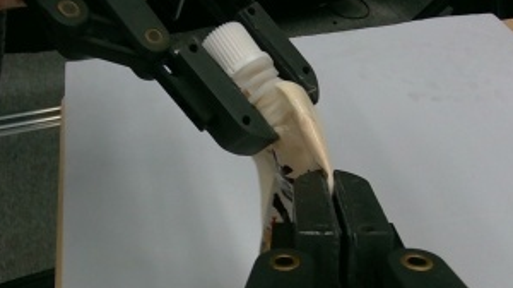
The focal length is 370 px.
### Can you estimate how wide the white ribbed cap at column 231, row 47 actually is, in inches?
0.6 in

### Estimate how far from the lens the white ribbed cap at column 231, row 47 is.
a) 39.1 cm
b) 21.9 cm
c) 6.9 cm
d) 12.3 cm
d)

